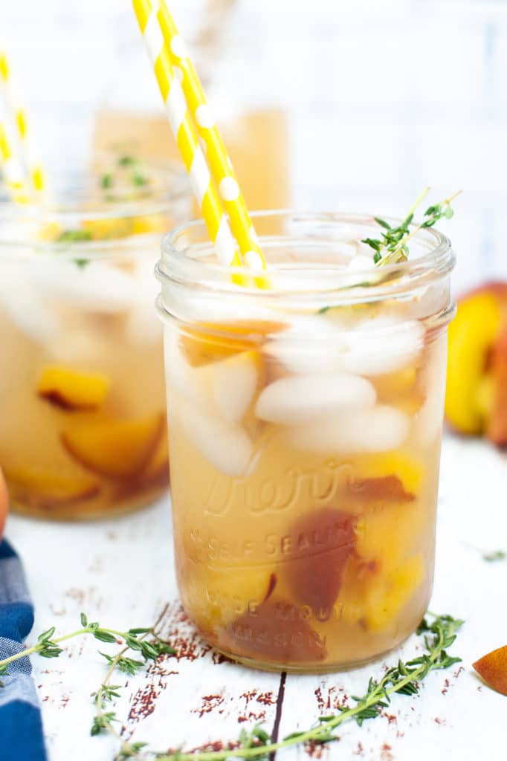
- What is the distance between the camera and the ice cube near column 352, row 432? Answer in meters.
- It's 0.404 m away.
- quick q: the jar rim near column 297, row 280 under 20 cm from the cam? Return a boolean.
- False
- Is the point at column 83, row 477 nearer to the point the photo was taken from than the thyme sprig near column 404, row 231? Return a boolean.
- False
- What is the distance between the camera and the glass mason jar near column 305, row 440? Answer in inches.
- The camera is 15.9 in from the glass mason jar near column 305, row 440.
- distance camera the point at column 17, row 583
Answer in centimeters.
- 46.9 cm from the camera.
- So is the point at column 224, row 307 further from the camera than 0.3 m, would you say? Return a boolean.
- True
